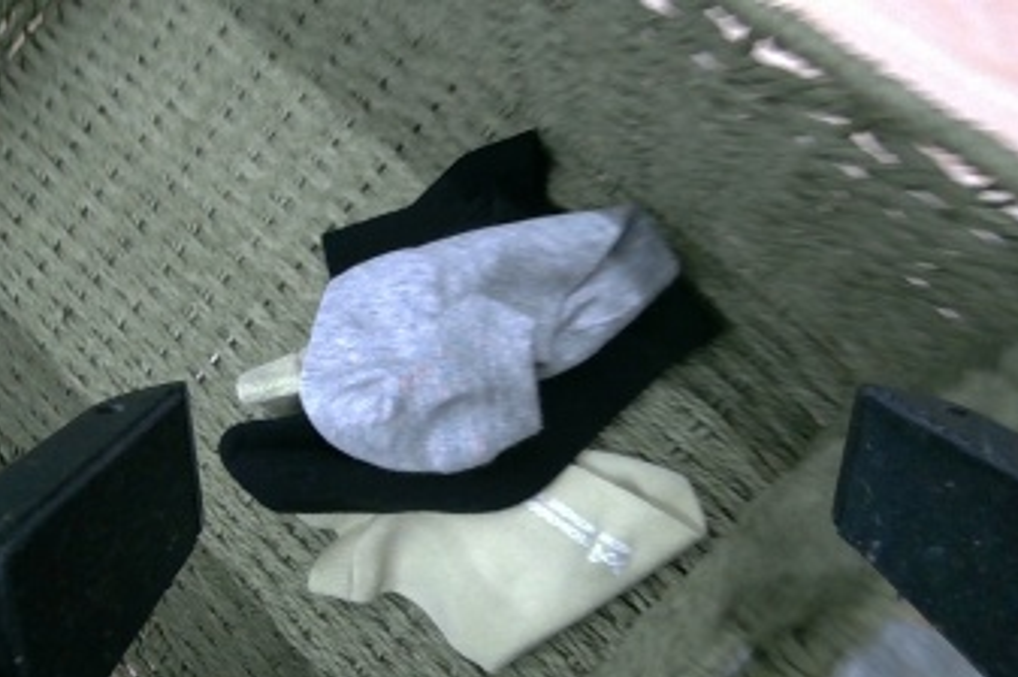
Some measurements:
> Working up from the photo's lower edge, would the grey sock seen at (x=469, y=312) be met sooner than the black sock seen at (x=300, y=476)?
no
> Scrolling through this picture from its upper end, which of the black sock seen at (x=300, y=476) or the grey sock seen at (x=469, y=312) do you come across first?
the grey sock
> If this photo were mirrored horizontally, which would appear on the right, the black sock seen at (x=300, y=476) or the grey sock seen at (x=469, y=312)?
the black sock
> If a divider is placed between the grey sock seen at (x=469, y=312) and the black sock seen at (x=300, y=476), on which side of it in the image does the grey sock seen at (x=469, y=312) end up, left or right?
right
